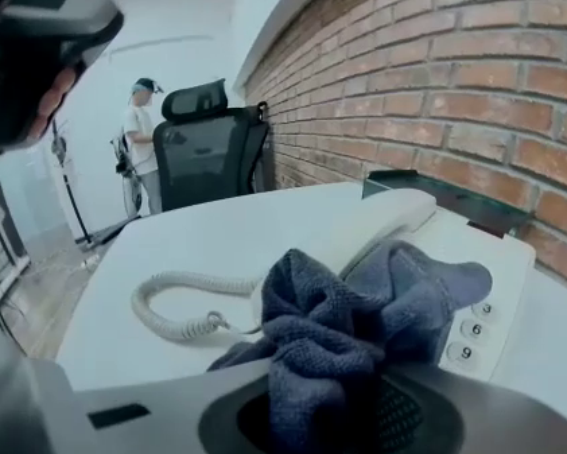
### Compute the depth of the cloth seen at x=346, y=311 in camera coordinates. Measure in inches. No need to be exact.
3 in

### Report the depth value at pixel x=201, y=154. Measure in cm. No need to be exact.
97 cm

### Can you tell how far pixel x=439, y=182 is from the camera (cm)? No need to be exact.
31 cm

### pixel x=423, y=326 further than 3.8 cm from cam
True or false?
true

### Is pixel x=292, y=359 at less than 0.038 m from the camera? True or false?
false

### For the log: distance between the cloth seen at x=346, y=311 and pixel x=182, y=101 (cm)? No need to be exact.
122 cm

